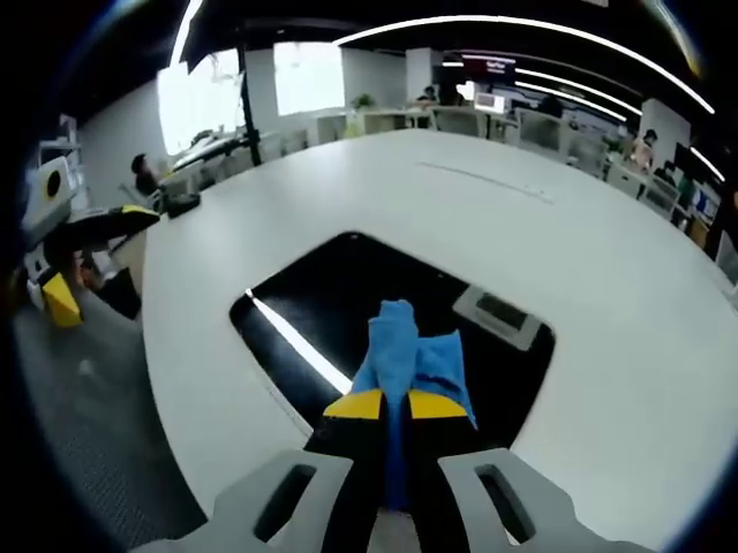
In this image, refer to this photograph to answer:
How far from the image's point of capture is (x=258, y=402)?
130mm

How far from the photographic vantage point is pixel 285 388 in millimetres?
133

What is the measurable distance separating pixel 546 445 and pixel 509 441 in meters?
0.030

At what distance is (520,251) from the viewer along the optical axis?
0.240m

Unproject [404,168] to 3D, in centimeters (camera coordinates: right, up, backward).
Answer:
(4.4, 23.5, -46.4)

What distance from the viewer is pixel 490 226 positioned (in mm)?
282

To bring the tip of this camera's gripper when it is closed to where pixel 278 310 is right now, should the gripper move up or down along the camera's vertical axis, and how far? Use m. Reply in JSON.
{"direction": "up", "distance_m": 0.033}

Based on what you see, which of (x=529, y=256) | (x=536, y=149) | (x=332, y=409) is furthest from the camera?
(x=536, y=149)

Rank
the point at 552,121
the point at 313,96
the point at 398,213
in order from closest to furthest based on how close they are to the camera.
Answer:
the point at 398,213 < the point at 552,121 < the point at 313,96

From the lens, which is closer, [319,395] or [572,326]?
[319,395]

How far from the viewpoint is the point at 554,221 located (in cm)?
30.0

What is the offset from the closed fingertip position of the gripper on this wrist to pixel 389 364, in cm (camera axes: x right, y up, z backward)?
(-0.8, 1.5, 1.3)

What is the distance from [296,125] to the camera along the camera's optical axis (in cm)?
405.7

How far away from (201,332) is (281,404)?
0.112m

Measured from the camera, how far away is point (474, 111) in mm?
1505

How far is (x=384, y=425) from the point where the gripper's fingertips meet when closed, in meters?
0.045

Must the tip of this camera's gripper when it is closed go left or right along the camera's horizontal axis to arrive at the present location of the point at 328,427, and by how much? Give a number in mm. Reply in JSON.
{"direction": "left", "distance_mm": 31}

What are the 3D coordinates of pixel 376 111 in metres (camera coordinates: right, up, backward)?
(-0.113, 2.957, -3.454)

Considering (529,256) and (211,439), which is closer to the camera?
(211,439)

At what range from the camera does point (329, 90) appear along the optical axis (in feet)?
13.510

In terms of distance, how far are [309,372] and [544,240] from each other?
299 millimetres

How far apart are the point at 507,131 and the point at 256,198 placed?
284.0cm

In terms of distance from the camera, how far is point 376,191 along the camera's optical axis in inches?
14.46

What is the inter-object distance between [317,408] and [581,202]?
1.945 ft

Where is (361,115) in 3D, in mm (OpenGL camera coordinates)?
(-340, 2634, -3191)

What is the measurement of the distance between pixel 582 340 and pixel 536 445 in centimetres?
10.3

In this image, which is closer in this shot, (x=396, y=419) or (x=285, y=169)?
(x=396, y=419)
